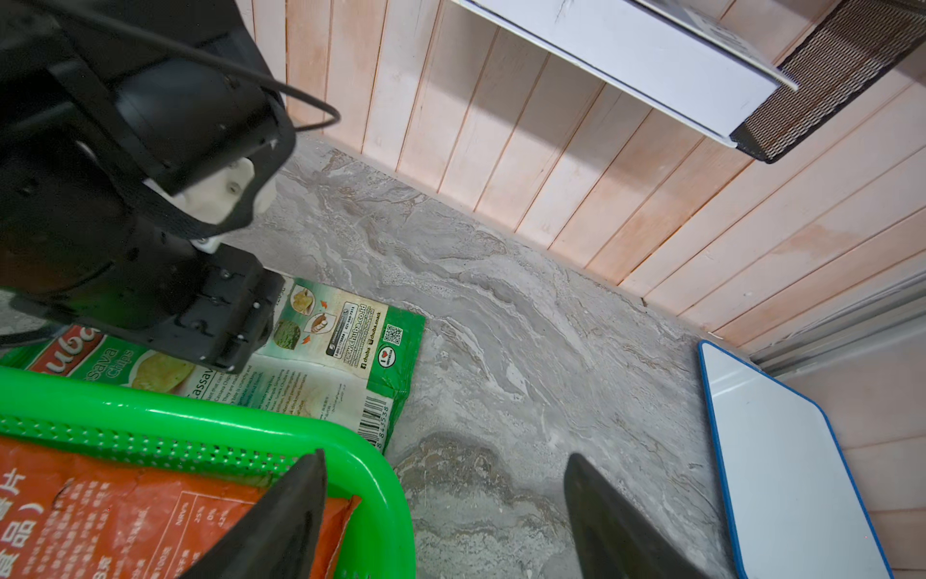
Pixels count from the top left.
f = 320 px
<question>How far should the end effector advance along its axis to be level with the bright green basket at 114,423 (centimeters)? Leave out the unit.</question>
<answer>6.1</answer>
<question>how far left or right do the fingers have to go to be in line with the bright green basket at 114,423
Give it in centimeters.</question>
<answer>left: 18.0</answer>
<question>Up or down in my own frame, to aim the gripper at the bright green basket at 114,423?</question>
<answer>down</answer>
